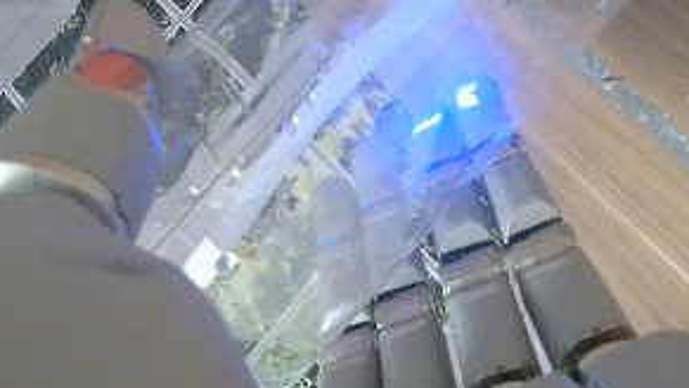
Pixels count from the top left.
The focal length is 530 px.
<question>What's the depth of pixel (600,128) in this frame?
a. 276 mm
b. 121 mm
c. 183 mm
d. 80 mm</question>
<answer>a.</answer>
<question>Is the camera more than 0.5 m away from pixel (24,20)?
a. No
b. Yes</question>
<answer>b.</answer>
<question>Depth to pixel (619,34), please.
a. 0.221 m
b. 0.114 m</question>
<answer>a.</answer>
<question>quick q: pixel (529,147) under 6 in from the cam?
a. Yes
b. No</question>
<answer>b.</answer>
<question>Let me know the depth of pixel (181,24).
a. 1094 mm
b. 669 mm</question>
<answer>b.</answer>
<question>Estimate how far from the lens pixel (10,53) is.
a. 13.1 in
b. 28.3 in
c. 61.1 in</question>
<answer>b.</answer>
